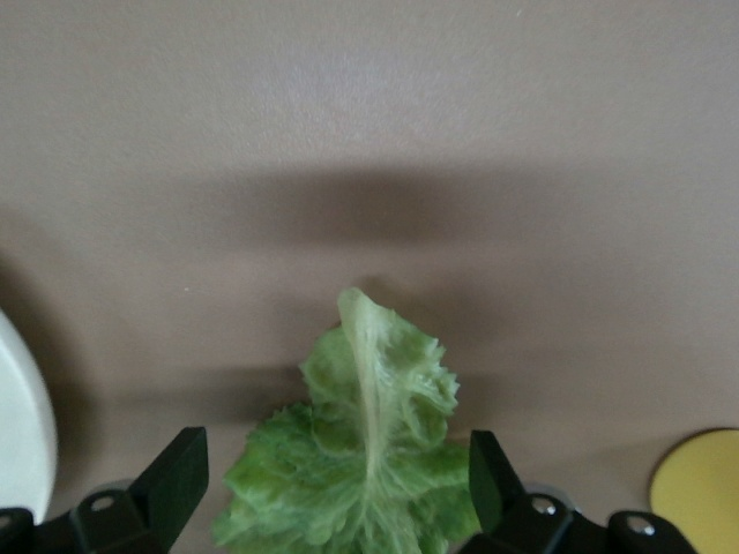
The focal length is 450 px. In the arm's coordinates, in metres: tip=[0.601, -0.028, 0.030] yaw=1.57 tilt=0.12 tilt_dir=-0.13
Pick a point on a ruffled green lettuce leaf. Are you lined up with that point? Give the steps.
Ruffled green lettuce leaf: pixel (359, 463)
Where the gripper would land: (346, 413)
Offset right in the picture ≈ 0.005 m
Offset up in the picture ≈ -0.024 m
Picture right, in the arm's axes = (cos(yaw), sin(yaw)) = (cos(1.57), sin(1.57)) = (0.001, 1.000)
Picture up, in the arm's axes = (-sin(yaw), cos(yaw)) = (-1.000, 0.001)
Move = offset right × picture right + offset up × picture up = 0.005 × (0.001, 1.000) + (-0.024) × (-1.000, 0.001) = (0.024, 0.005) m
Target = tip + move = (0.601, -0.028) + (0.024, 0.005) = (0.625, -0.023) m
Distance to move = √(0.024² + 0.005²) = 0.025 m
Lined up (within 0.02 m)? 0.025 ≥ 0.02, so no
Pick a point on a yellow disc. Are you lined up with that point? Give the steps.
Yellow disc: pixel (699, 491)
Where the gripper would land: (346, 413)
Offset right in the picture ≈ 0.146 m
Offset up in the picture ≈ -0.034 m
Picture right, in the arm's axes = (cos(yaw), sin(yaw)) = (cos(1.57), sin(1.57)) = (0.001, 1.000)
Picture up, in the arm's axes = (-sin(yaw), cos(yaw)) = (-1.000, 0.001)
Move = offset right × picture right + offset up × picture up = 0.146 × (0.001, 1.000) + (-0.034) × (-1.000, 0.001) = (0.034, 0.146) m
Target = tip + move = (0.601, -0.028) + (0.034, 0.146) = (0.635, 0.118) m
Distance to move = √(0.034² + 0.146²) = 0.150 m
Lined up (within 0.02 m)? 0.150 ≥ 0.02, so no
